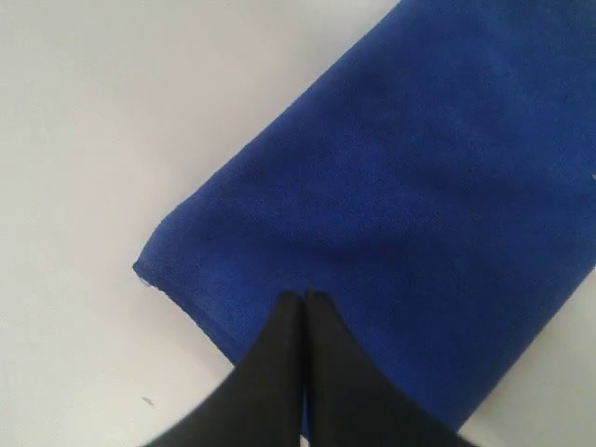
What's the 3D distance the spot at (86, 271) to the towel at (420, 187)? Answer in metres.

0.195 metres

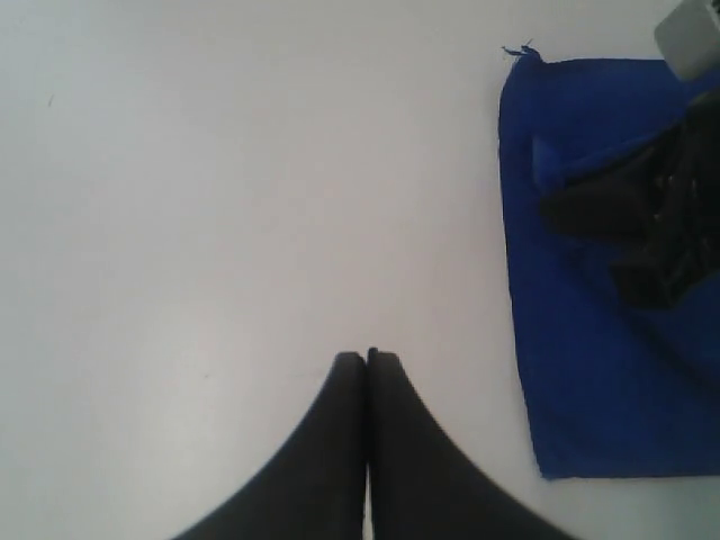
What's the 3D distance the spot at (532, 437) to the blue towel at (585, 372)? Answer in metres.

0.053 metres

